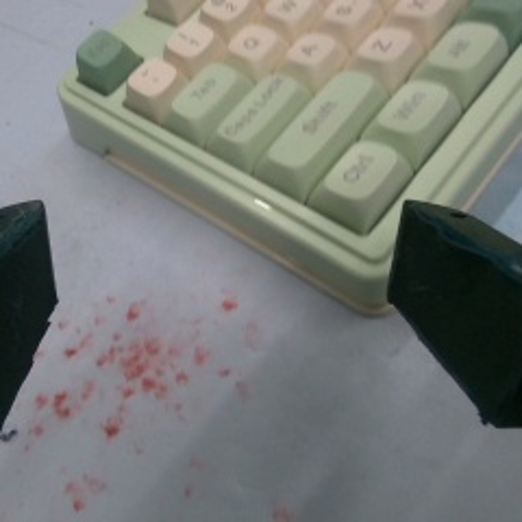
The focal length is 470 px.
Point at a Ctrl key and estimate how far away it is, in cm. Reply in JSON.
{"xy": [107, 59], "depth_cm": 16.2}
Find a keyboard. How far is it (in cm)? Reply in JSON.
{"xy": [301, 114], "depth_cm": 13.3}
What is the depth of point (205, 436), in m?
0.129
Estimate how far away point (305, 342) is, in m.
0.132
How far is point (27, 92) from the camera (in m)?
0.236
